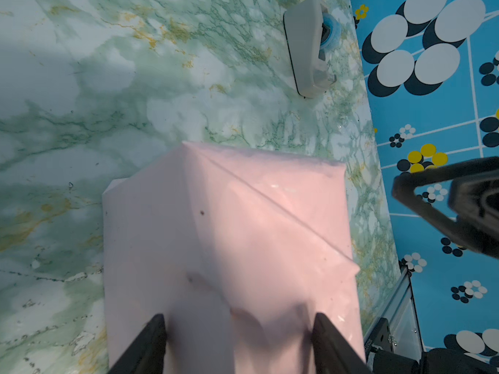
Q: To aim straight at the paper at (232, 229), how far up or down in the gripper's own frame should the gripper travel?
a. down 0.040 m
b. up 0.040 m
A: b
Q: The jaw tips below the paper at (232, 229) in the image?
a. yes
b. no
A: a
